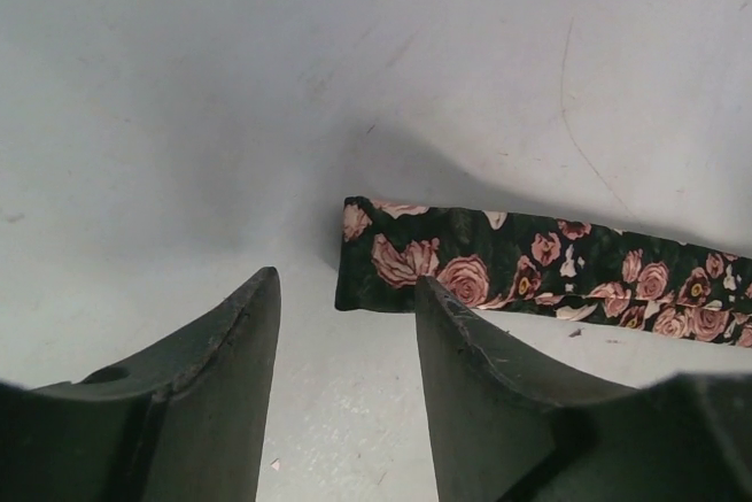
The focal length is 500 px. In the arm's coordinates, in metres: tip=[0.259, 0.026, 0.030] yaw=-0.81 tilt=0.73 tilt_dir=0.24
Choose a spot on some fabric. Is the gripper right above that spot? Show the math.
Fabric: pixel (521, 263)
Going straight down, the gripper lands at: (313, 260)
Gap right in the image ≈ 0.080 m
Gap up in the image ≈ -0.007 m
Image right, in the arm's axes = (cos(yaw), sin(yaw)) = (cos(-0.81), sin(-0.81)) = (0.689, -0.724)
Image up, in the arm's axes = (-sin(yaw), cos(yaw)) = (0.724, 0.689)
Move = gap right × image right + gap up × image up = 0.080 × (0.689, -0.724) + (-0.007) × (0.724, 0.689) = (0.050, -0.063) m
Target = tip + move = (0.259, 0.026) + (0.050, -0.063) = (0.309, -0.037) m
Length of the move = √(0.050² + (-0.063)²) = 0.080 m
Lined up (within 0.02 m)? 0.080 ≥ 0.02, so no
